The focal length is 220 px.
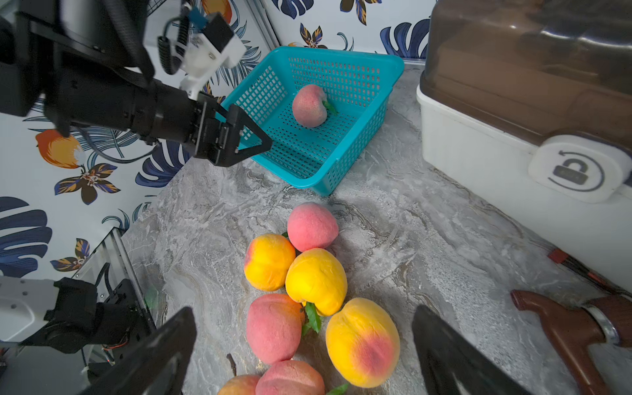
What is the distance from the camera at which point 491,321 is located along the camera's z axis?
0.249m

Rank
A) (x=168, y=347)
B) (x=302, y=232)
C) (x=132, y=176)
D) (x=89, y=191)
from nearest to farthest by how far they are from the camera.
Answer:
(x=168, y=347)
(x=302, y=232)
(x=89, y=191)
(x=132, y=176)

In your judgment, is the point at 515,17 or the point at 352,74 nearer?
the point at 515,17

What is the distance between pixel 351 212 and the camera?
1.236ft

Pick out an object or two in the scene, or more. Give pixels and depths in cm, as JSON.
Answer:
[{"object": "basket", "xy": [334, 73], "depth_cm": 46.0}]

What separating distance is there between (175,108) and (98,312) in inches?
15.00

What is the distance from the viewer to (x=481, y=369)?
6.2 cm

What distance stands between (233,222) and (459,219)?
40.3 cm

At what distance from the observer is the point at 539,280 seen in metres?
0.249

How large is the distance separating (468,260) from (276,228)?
0.987 ft

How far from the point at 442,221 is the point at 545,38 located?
216 mm

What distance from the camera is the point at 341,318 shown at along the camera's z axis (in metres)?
0.250

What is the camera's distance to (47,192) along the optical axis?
1.665ft

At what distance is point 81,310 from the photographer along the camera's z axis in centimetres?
35.5

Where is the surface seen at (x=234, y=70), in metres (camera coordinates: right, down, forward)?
(-0.232, -0.371, 0.719)

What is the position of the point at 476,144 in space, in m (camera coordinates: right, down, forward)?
(0.186, -0.050, 0.240)

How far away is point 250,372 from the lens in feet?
1.045

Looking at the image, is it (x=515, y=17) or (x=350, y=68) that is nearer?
(x=515, y=17)
